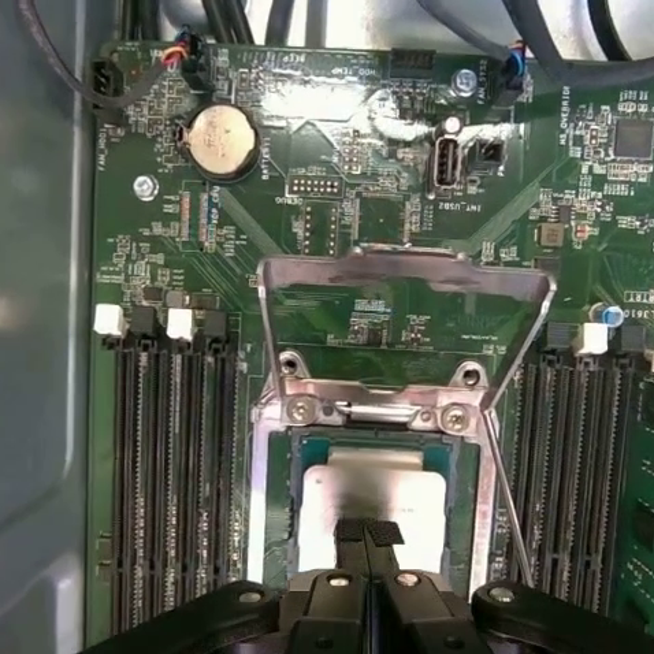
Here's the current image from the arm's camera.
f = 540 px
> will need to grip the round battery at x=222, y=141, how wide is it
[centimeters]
It's about 2.2 cm across.
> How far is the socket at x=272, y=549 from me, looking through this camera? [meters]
I'd estimate 0.171 m.
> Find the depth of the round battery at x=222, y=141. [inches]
Somewhere near 6.2 in.
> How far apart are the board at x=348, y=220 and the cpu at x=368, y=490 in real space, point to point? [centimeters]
Looks like 8.2 cm.
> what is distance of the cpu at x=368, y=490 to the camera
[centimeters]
Roughly 16.3 cm.
